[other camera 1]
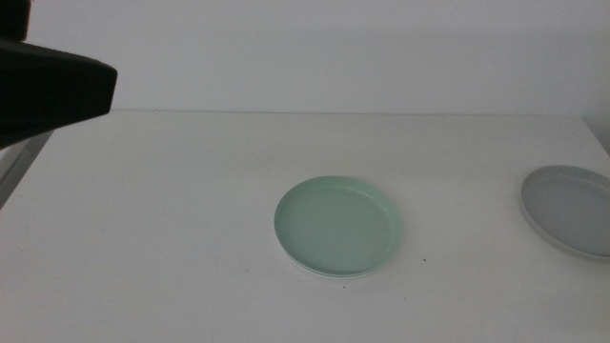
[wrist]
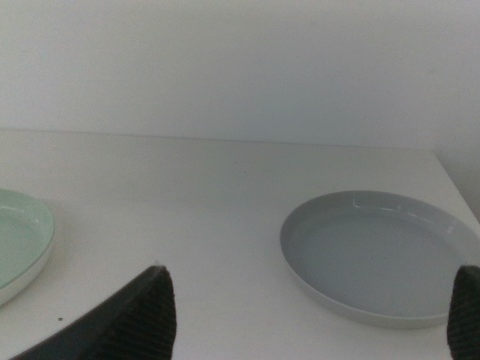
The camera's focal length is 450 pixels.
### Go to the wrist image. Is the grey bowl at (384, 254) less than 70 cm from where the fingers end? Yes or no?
Yes

